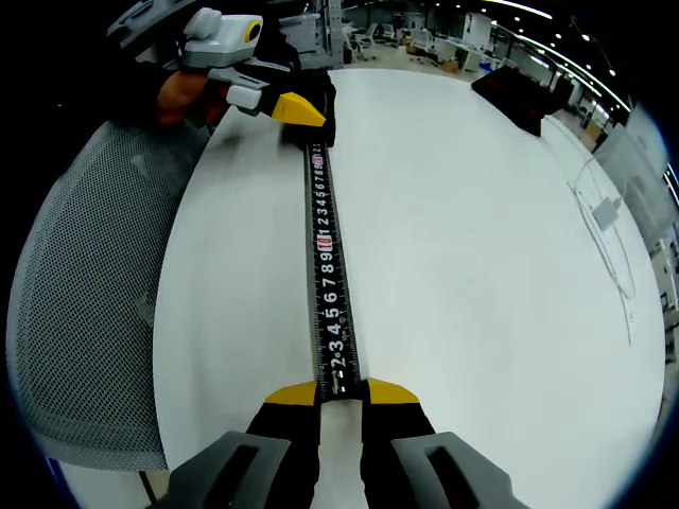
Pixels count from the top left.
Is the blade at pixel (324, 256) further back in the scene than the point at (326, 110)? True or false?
False

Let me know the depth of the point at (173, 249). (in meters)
0.176

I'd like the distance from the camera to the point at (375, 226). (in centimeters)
17.4

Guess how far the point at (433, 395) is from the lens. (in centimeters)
11.9

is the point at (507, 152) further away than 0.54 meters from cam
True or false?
False

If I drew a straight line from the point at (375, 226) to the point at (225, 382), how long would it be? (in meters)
0.162

